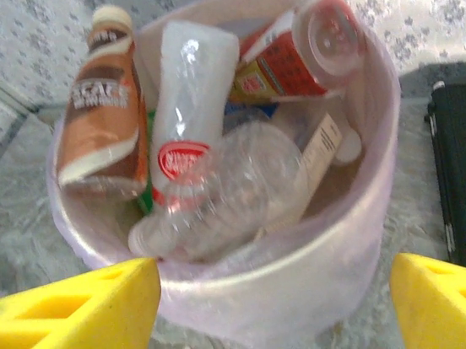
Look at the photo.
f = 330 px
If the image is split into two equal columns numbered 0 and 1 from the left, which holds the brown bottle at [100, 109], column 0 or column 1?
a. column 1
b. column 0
b
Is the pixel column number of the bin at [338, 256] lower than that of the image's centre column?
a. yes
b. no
b
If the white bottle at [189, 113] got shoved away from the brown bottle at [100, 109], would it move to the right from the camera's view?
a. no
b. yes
b
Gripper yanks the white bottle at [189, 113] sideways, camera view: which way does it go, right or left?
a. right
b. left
a
